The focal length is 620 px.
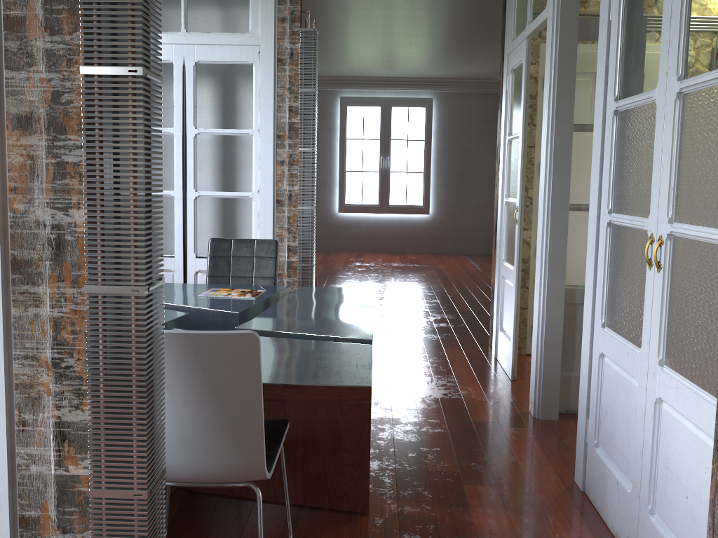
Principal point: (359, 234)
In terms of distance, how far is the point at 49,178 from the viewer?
116cm

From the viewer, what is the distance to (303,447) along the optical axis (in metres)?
2.43

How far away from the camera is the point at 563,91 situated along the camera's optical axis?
10.6 feet

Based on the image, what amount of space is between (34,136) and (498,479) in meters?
2.34

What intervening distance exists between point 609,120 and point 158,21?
1.84m

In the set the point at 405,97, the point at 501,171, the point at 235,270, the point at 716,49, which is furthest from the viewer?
the point at 405,97

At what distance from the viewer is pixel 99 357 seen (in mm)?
1172

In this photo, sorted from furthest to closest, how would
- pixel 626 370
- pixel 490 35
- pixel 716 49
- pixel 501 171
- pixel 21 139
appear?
pixel 490 35 → pixel 501 171 → pixel 626 370 → pixel 716 49 → pixel 21 139

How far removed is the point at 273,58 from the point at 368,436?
274 cm

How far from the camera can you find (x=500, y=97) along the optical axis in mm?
4683

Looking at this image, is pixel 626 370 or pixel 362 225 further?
pixel 362 225

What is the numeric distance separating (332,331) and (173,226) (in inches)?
98.7

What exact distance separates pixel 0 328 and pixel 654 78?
2.02 meters

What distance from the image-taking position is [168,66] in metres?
4.58

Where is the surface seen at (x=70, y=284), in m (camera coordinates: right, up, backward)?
(-0.55, -0.09, -1.17)

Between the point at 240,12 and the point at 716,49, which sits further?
the point at 240,12

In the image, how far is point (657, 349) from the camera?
6.48 ft

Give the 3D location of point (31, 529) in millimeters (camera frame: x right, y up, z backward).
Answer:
(-643, -580, -1221)

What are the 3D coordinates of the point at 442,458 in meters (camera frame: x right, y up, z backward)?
(0.39, -1.05, -2.91)

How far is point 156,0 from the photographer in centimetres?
117

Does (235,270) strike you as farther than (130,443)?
Yes

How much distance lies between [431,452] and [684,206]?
1.70 m

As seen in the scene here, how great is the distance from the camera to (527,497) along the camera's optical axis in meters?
2.56
